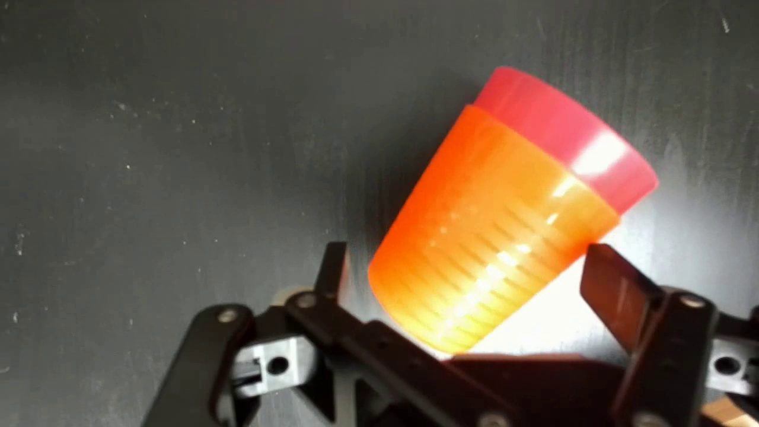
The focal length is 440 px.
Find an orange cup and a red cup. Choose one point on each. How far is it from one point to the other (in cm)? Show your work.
Orange cup: at (485, 236), depth ≈ 14.4 cm
Red cup: at (565, 133), depth ≈ 13.4 cm
Gap in the image plane ≈ 3.9 cm
Depth gap = 14.4 − 13.4 = 1.0 cm
Total distance = √(gap in the image plane² + depth gap²) = √(3.9² + 1.0²) = 4.0 cm
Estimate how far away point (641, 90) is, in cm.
21.0
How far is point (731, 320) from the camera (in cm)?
11.5
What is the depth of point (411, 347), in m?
0.090
